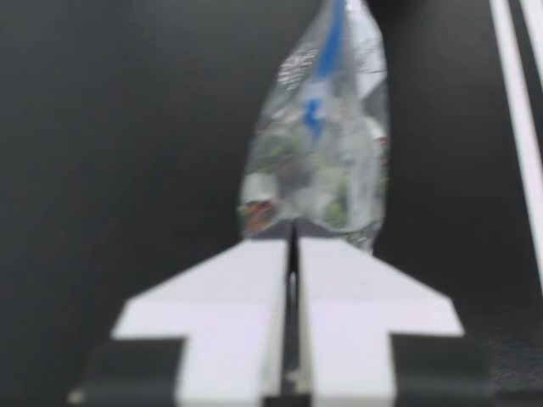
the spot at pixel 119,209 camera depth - 12.9 inches
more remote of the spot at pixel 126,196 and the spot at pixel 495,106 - the spot at pixel 495,106
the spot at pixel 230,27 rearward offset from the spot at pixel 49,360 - 6.6 inches
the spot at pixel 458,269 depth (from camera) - 12.5 inches
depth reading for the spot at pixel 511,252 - 12.8 inches
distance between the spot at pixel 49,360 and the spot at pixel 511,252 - 10.4 inches
